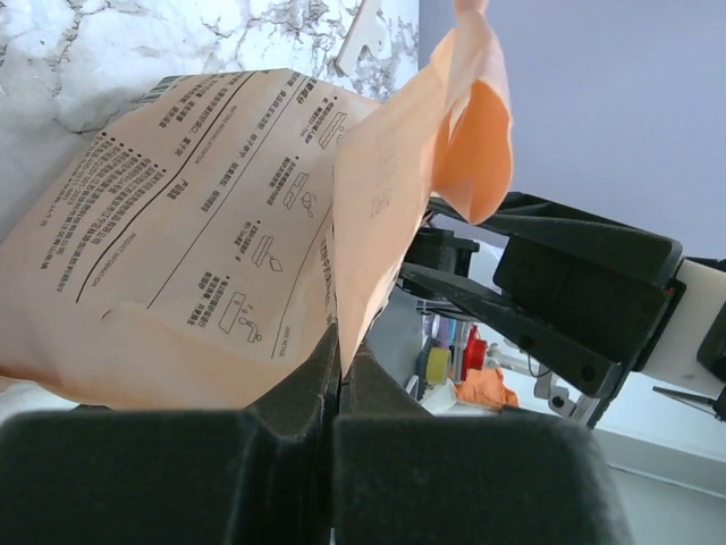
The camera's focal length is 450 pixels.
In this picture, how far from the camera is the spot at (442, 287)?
23.8cm.
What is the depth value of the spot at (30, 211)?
20.7cm.
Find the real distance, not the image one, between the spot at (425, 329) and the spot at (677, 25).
68.9cm.
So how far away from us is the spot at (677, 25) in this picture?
59.6cm.
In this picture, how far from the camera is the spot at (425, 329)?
102.2cm.
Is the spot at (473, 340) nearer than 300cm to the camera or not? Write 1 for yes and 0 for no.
1
